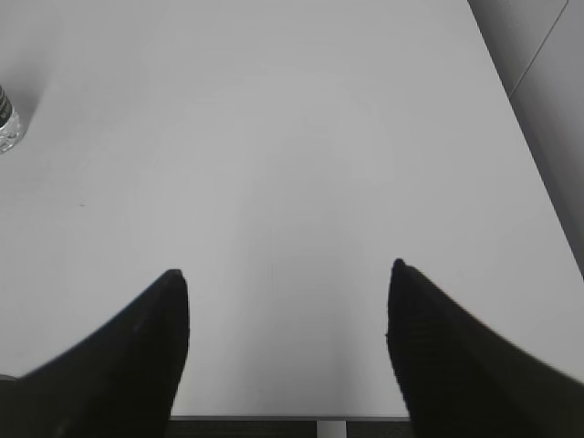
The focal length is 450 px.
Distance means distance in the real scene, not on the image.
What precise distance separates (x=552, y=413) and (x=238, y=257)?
1.052ft

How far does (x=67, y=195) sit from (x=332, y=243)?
23.4 centimetres

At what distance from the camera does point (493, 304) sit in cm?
36.6

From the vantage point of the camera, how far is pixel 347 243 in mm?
387

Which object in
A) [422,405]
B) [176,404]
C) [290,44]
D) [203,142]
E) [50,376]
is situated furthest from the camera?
[290,44]

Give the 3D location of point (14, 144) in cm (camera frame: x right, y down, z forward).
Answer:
(-26.1, -5.4, 42.1)

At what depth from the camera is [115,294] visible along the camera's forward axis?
13.54 inches

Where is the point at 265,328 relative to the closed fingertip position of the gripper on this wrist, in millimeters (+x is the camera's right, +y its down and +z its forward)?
(-20, 69, 217)

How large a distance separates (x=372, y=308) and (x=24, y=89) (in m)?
0.404

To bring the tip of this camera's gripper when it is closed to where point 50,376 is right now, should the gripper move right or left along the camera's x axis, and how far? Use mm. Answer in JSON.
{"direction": "left", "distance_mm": 38}

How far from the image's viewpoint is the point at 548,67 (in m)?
0.511

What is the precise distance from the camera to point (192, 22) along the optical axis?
550 millimetres

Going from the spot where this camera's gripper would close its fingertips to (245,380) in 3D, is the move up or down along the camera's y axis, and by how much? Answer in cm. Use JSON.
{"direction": "down", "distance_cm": 9.9}

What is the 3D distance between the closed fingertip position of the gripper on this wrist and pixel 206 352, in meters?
0.228

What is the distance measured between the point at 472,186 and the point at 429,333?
0.376m

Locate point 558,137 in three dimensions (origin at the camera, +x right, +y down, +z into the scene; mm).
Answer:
(290, -72, 494)

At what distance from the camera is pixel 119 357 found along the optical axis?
78 millimetres

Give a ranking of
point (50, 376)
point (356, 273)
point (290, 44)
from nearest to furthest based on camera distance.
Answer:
point (50, 376)
point (356, 273)
point (290, 44)

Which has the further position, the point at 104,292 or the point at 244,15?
the point at 244,15

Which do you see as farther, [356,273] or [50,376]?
[356,273]

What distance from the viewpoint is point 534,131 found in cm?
53.6

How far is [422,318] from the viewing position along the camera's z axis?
9.6 centimetres

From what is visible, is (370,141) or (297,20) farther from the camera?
(297,20)

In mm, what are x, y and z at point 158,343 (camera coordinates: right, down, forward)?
(-29, 30, 95)

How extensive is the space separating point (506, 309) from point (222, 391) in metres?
0.232

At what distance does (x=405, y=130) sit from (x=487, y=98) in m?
0.119

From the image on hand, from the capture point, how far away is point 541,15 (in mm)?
524
